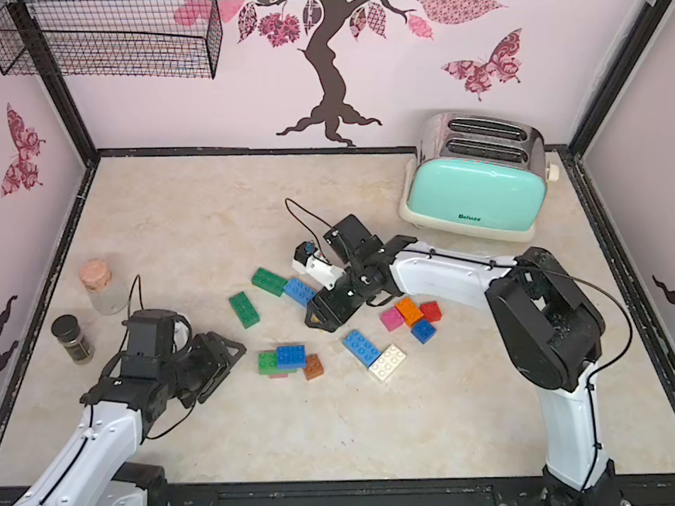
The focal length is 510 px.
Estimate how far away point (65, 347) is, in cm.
86.5
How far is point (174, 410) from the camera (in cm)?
85.7
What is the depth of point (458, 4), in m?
1.01
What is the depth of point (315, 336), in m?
0.93
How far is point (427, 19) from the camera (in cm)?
104.3
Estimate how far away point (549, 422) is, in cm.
61.4
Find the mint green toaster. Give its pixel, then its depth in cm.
(482, 176), 95.7 cm
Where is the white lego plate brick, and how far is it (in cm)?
(386, 362), 88.6 cm
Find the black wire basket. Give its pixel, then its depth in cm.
(162, 37), 83.2 cm
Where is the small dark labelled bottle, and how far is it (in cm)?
(66, 327), 83.8 cm
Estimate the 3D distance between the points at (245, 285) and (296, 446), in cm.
30.9
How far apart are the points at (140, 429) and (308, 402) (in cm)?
33.5
